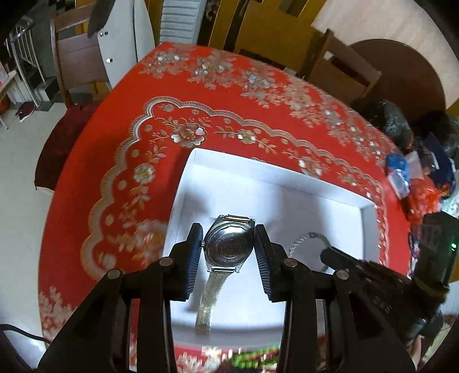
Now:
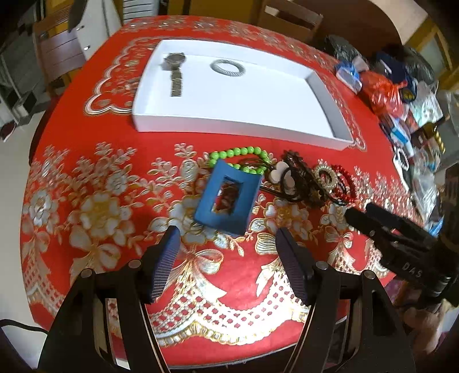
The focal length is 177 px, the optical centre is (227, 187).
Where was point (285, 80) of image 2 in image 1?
[341, 222]
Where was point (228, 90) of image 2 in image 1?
hidden
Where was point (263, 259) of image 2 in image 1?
out of view
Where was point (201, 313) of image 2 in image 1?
out of view
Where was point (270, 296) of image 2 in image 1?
out of view
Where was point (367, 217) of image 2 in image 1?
moved
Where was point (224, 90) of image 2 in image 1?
hidden
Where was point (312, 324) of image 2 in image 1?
on the gripper
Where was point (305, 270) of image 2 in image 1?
on the gripper
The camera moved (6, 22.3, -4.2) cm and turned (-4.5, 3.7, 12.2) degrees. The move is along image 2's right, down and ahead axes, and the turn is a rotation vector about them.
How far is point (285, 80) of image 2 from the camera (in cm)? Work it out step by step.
In image 1: (341, 222)
Lens distortion: too large to triangulate
Depth ≈ 30.6 cm
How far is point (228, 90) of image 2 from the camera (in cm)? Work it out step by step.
In image 1: hidden, so can't triangulate
Depth ≈ 24.7 cm
